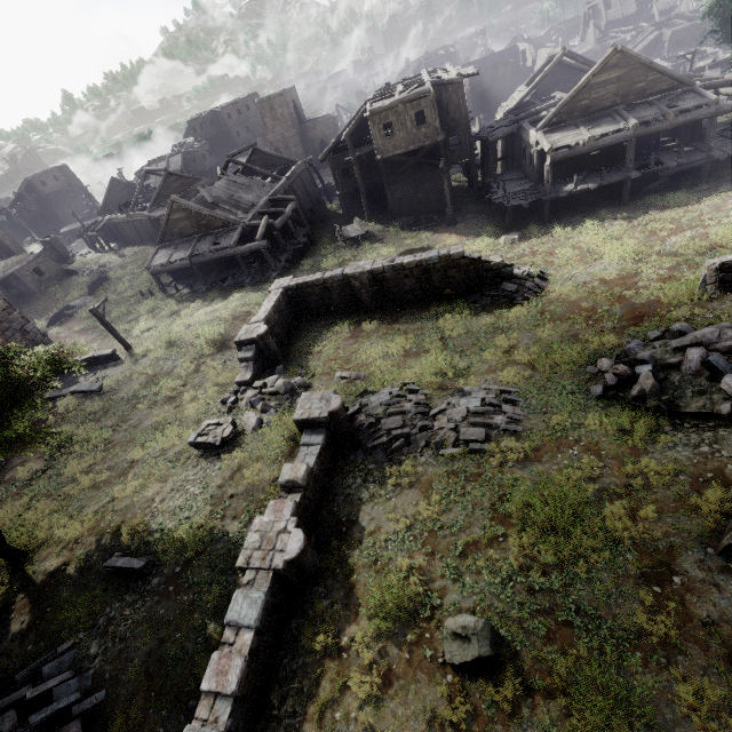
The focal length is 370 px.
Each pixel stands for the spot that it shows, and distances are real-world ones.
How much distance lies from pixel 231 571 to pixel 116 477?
7.69m

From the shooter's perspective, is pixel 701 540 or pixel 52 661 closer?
pixel 701 540

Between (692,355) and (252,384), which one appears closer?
(692,355)

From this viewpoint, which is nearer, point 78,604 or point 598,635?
point 598,635

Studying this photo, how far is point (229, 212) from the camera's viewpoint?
1147 inches

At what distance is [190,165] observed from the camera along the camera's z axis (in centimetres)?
5688

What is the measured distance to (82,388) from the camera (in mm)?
19156

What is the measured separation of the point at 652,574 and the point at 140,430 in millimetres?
18343

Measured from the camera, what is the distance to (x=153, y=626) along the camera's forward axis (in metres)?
9.62

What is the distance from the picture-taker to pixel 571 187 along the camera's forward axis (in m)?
23.2

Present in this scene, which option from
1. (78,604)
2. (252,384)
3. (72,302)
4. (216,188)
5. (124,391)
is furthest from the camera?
(72,302)

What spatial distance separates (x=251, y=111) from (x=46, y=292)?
48996mm

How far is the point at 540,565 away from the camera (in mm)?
7875

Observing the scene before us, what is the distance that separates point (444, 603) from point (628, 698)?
3.31 meters

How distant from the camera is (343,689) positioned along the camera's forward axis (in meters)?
7.37

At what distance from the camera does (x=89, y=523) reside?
12641 mm

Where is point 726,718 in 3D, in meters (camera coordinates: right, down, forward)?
(5.18, 5.07, 5.26)

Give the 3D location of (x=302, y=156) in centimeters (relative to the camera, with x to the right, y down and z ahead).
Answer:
(-961, -3179, 5544)

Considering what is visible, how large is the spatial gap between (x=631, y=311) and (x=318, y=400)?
1226 cm

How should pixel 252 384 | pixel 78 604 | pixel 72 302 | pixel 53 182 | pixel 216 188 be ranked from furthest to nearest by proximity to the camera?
pixel 53 182, pixel 72 302, pixel 216 188, pixel 252 384, pixel 78 604

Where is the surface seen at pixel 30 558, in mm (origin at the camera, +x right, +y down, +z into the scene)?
(-11243, 6455, 12258)

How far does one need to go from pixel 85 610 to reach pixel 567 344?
55.9ft

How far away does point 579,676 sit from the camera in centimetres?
582
